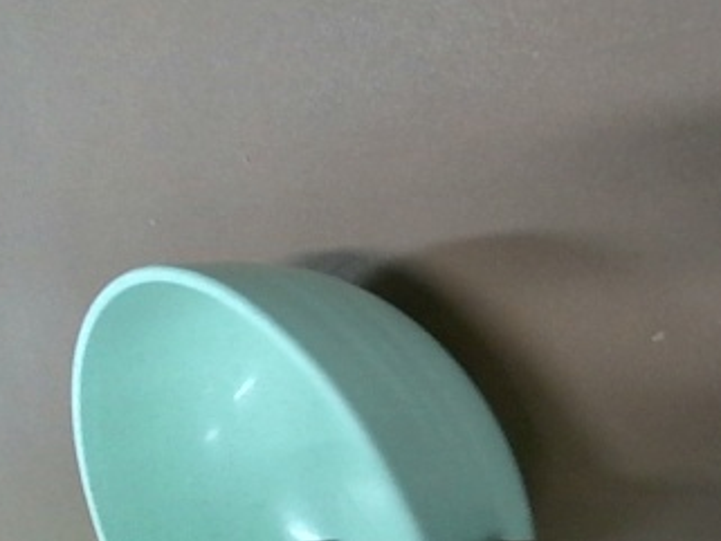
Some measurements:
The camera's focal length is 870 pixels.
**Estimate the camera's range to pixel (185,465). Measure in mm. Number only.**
240

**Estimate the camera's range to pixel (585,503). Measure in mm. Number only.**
189

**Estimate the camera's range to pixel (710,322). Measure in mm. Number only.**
156

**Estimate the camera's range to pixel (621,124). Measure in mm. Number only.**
160

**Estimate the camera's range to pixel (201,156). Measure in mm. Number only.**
259

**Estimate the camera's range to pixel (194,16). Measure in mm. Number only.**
244

